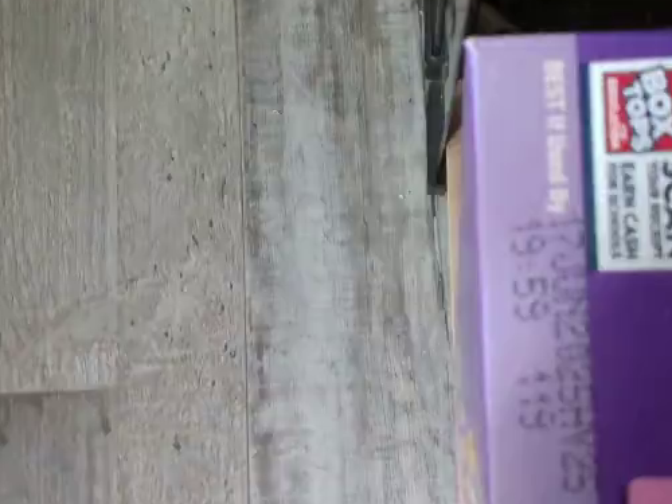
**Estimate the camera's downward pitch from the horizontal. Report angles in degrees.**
83 degrees.

